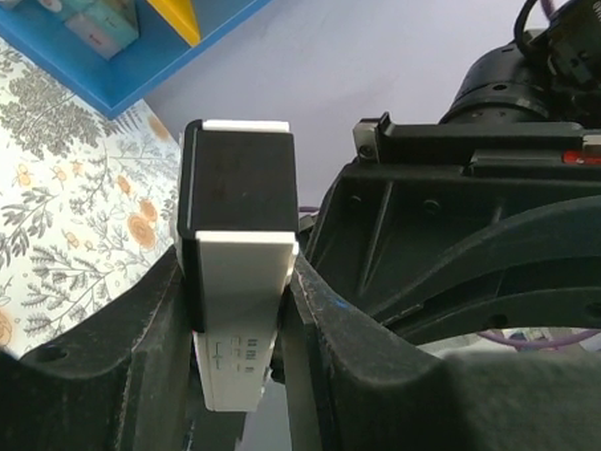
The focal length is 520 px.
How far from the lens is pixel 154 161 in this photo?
62.3 centimetres

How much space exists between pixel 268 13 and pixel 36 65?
1.031 feet

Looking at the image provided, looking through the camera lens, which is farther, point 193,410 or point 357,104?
point 357,104

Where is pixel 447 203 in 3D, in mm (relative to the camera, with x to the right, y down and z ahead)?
(51, -8, 189)

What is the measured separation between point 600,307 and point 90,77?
0.530 metres

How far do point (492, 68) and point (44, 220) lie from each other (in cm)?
33.5

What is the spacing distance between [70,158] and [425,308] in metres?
0.391

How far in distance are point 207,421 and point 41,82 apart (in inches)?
14.18

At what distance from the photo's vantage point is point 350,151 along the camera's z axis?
0.802 metres

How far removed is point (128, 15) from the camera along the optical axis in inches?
23.39

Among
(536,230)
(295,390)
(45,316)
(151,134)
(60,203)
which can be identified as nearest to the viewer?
(295,390)

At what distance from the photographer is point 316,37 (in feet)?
2.293

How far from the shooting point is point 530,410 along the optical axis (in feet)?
0.111

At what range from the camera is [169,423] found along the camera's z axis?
89 millimetres

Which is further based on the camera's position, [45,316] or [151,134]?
[151,134]

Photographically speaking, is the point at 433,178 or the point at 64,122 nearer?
the point at 433,178

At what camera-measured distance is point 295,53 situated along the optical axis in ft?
2.325

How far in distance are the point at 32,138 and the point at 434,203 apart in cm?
37.6

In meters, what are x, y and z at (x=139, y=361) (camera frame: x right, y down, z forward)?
(-0.022, 0.018, 0.069)

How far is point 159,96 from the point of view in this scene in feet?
2.368

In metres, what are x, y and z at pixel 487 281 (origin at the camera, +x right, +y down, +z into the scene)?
(0.065, 0.020, 0.192)

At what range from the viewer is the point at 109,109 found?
1.845 ft

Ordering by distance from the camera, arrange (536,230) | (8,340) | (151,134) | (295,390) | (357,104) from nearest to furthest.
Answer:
(295,390) → (536,230) → (8,340) → (151,134) → (357,104)
